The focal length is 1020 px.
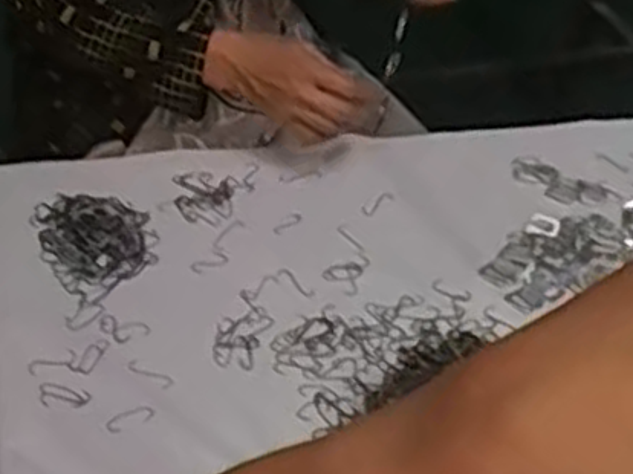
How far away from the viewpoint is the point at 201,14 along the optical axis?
1.137 metres

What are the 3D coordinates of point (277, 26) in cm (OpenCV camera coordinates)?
(-4.6, -23.5, 116.2)

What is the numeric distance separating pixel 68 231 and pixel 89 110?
0.321 metres

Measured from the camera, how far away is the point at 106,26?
0.999 meters

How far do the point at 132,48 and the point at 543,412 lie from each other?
910mm

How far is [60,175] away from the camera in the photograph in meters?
0.947

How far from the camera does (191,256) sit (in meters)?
0.908

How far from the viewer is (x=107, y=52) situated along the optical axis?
1.010 meters

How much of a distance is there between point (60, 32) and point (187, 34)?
142mm

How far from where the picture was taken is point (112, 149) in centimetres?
101.3

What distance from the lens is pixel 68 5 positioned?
98.4 cm

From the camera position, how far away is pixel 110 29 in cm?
100.0

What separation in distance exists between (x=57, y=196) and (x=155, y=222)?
94mm

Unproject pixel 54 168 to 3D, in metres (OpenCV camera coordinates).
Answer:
(-0.251, -0.066, 0.958)

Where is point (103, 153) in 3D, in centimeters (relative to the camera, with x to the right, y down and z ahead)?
(-21.2, -8.3, 100.0)

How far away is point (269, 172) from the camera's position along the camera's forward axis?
3.310 feet

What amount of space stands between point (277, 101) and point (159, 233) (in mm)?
169

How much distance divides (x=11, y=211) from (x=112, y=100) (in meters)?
0.277
